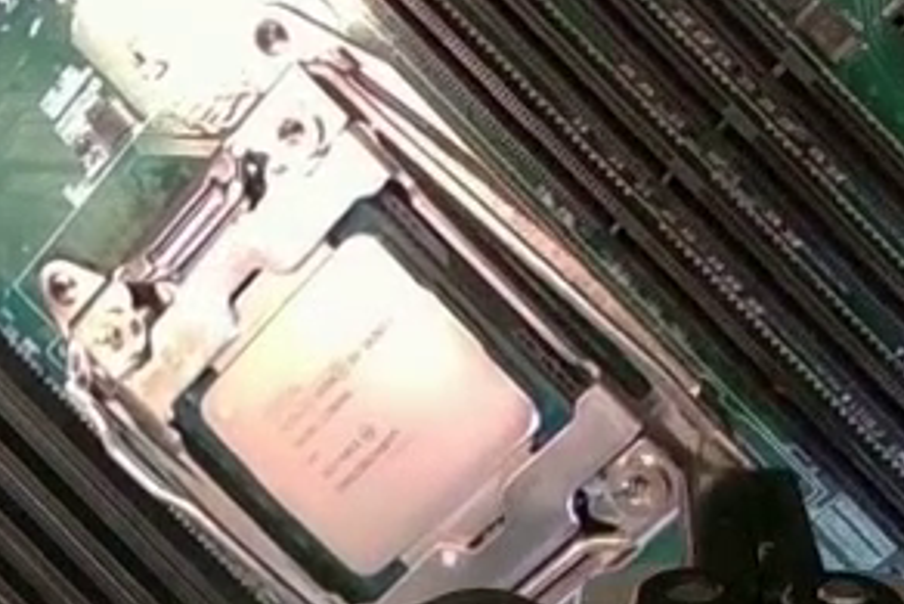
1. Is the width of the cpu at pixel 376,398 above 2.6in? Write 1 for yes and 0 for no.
0
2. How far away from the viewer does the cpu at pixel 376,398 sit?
17.6cm from the camera.
